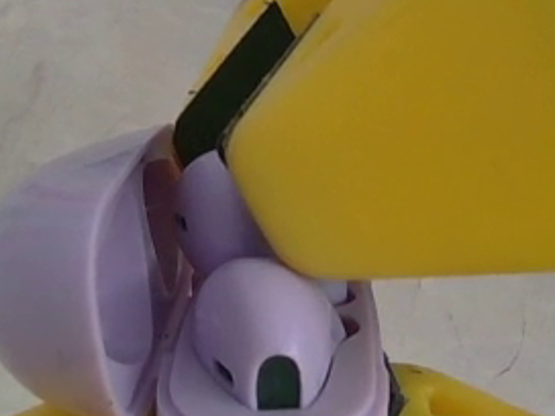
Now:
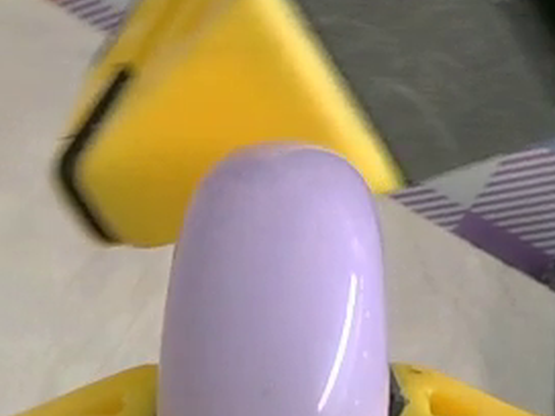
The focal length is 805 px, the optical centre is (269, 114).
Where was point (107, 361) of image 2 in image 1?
hidden
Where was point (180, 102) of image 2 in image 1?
moved
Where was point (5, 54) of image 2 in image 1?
out of view
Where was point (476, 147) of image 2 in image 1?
moved
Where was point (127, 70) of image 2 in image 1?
moved
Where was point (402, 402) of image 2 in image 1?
on the gripper
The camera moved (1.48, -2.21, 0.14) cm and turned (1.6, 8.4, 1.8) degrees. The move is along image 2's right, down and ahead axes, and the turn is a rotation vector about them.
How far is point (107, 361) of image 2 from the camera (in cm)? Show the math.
Same point in image 1: hidden, so can't triangulate
Depth ≈ 42.0 cm
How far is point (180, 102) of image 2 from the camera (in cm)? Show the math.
Same point in image 1: it moved, so can't triangulate
Depth ≈ 10.1 cm
